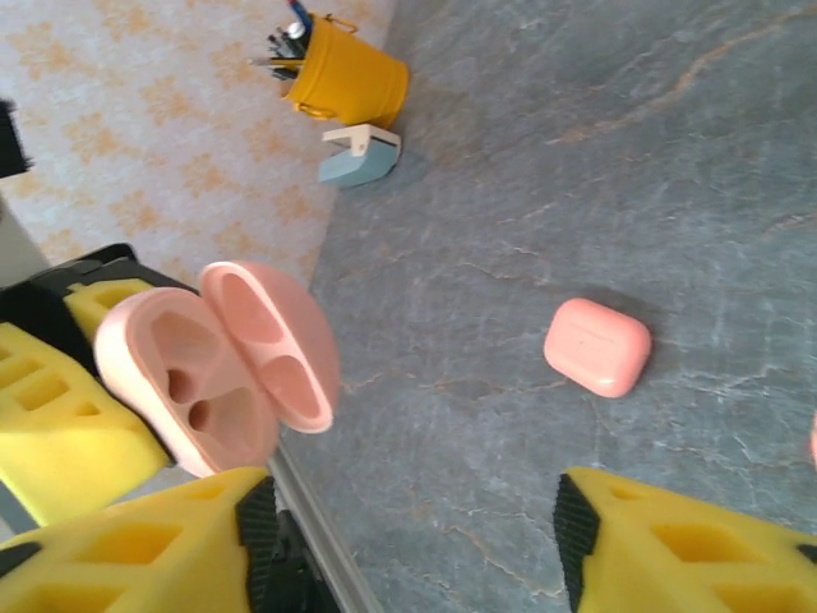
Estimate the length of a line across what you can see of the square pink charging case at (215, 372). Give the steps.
True size ~ 4.8 cm
Edge pixels: (130, 406), (328, 328)
Size in the image = sqrt((328 - 130)**2 + (406 - 328)**2) = 213 px
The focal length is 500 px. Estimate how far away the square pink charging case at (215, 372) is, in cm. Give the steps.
Depth = focal length * true size / size in the image = 500 * 4.8 / 213 = 11.3 cm
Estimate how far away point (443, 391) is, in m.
0.394
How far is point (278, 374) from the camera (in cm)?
12.5
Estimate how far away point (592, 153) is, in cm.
32.1
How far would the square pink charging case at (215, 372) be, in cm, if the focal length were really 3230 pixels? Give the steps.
Depth = focal length * true size / size in the image = 3230 * 4.8 / 213 = 72.8 cm
